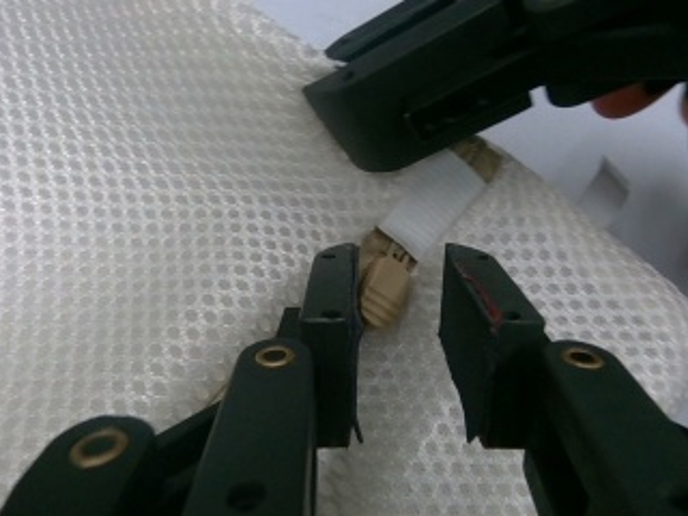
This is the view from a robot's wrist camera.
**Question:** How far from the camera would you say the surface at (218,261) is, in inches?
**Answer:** Around 3.9 in.

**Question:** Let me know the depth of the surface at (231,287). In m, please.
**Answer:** Around 0.098 m.

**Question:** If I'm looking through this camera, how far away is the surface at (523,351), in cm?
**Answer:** Around 6.8 cm.

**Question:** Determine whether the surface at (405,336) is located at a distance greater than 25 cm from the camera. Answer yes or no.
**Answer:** No.

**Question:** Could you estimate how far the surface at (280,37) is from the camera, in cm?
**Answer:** Around 11.5 cm.

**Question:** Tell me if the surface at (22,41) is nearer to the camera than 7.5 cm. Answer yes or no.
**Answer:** No.

